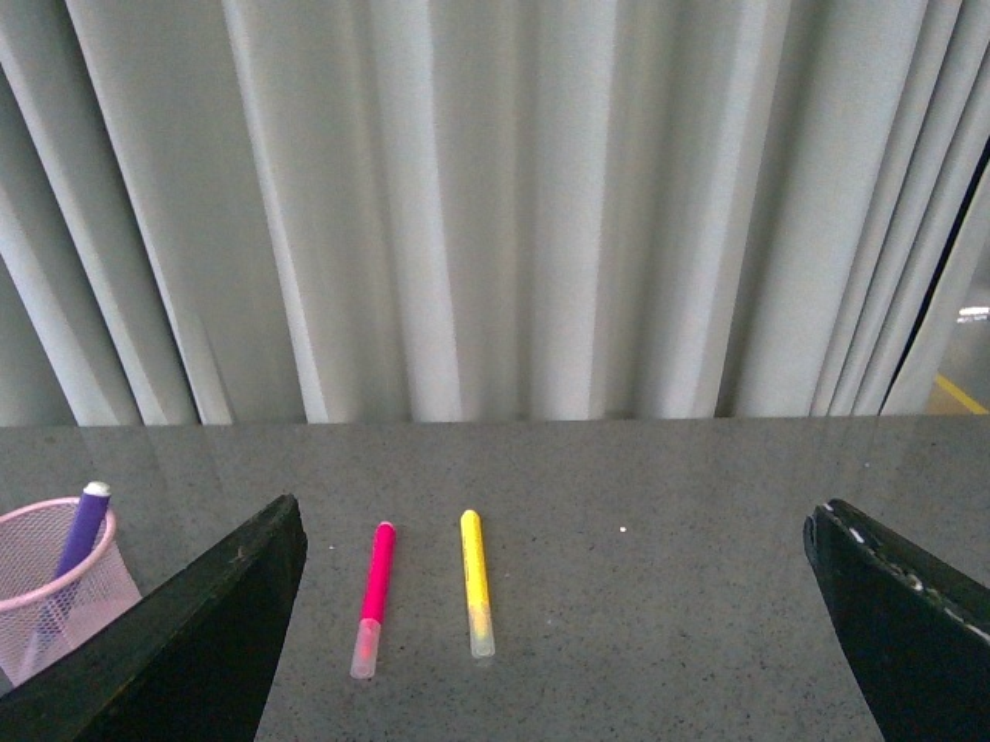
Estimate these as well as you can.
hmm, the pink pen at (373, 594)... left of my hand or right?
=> Left.
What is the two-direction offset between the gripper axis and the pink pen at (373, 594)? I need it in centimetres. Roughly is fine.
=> 10cm left; 29cm down.
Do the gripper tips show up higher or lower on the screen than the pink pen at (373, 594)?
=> Higher.
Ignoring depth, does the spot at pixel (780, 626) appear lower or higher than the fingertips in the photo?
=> Lower.
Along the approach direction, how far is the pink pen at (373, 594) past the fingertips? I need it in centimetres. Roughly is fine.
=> 23cm.
